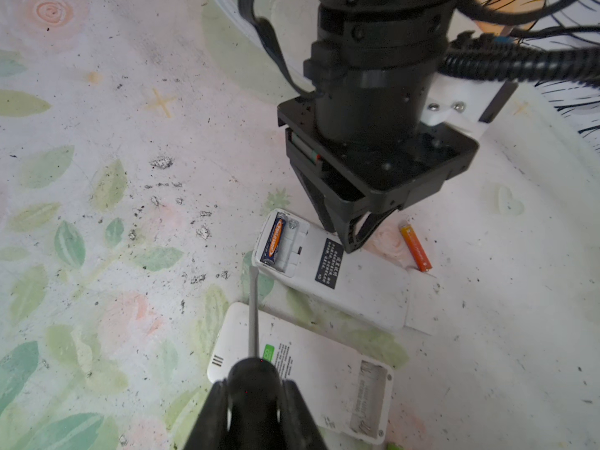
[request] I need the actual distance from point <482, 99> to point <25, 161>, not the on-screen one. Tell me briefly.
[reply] My estimate is 13.2 inches.
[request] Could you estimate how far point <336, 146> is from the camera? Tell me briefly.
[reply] I'd say 6.3 inches.
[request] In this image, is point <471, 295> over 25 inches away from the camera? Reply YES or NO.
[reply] NO
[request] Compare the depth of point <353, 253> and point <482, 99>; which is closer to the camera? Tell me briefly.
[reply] I'd say point <482, 99>.
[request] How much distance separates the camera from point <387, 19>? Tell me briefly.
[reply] About 4.6 inches from the camera.
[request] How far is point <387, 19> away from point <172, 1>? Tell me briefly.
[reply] I'd say 11.3 inches.
